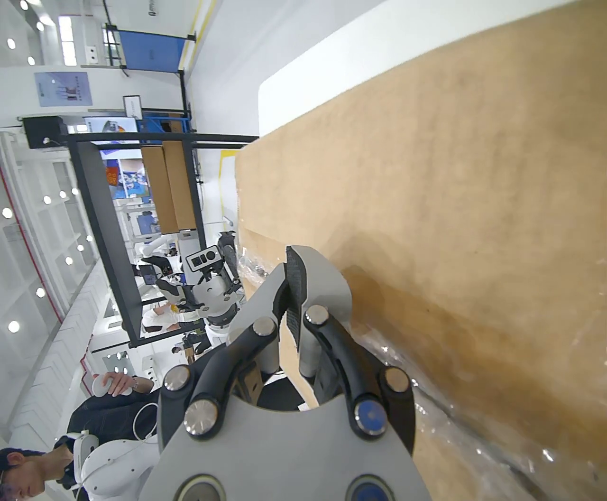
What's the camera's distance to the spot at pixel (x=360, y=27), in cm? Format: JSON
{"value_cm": 26}
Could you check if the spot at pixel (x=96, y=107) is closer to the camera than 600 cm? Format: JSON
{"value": true}
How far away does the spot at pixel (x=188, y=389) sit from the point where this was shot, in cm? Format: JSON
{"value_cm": 7}
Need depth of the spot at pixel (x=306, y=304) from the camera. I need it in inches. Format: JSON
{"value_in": 4}
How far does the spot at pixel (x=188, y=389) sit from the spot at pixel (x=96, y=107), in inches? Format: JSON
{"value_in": 155}
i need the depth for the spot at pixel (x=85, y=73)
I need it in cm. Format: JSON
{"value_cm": 241}
